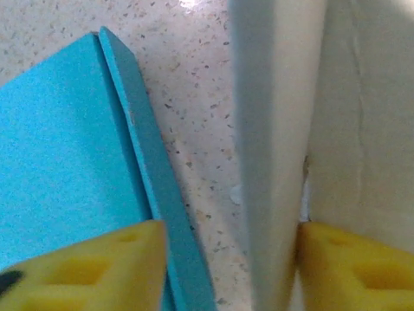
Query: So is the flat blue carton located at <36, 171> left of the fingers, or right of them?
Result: left
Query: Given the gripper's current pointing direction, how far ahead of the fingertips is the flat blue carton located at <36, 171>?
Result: 41 millimeters
